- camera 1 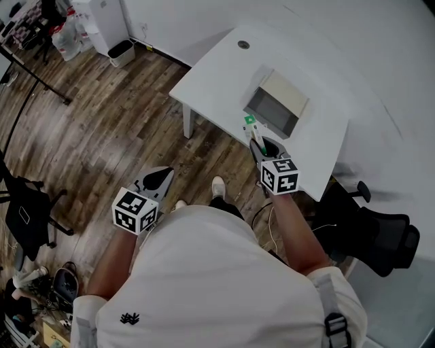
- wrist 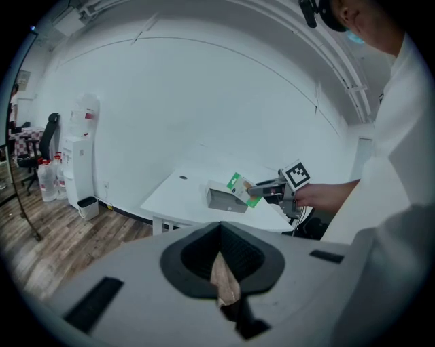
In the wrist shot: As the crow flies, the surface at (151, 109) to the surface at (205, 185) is 0.825 m.
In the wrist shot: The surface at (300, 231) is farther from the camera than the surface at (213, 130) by 0.153 m.
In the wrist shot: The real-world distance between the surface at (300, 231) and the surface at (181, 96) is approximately 2.000 m.
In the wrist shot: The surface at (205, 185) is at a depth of 0.801 m.
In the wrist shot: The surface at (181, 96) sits 0.737 m from the camera.
